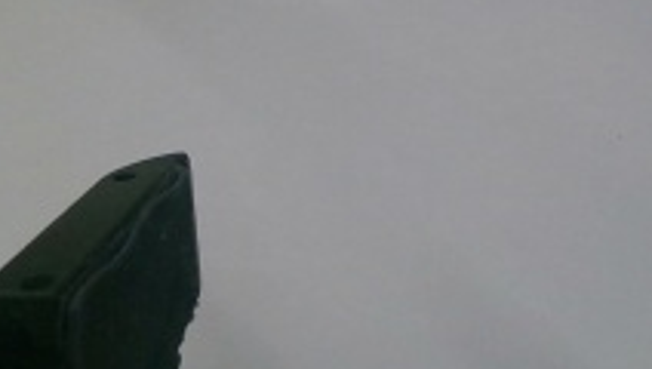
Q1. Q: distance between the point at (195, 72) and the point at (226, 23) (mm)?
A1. 34 mm

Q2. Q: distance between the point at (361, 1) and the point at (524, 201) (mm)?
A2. 121 mm

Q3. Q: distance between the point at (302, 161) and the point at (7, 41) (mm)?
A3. 106 mm

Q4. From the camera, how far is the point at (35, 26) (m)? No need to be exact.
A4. 0.23 m

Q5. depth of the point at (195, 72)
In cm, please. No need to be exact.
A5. 23 cm

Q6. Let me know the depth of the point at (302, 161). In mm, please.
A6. 208 mm

